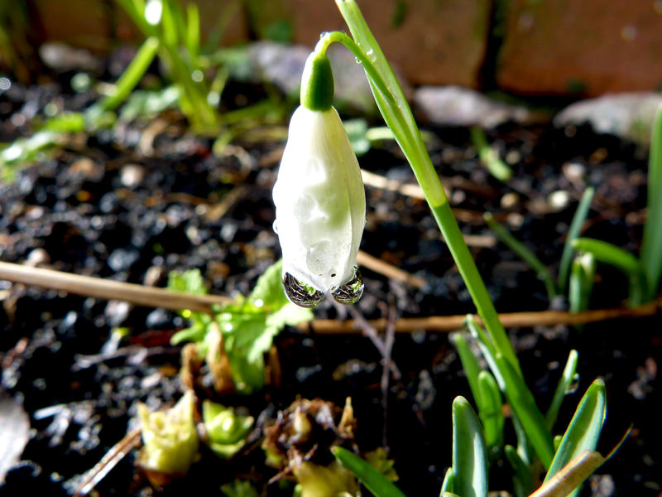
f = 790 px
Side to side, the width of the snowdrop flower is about 10 mm.
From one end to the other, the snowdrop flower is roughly 28 mm.
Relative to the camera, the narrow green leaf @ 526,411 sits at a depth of 101 mm.
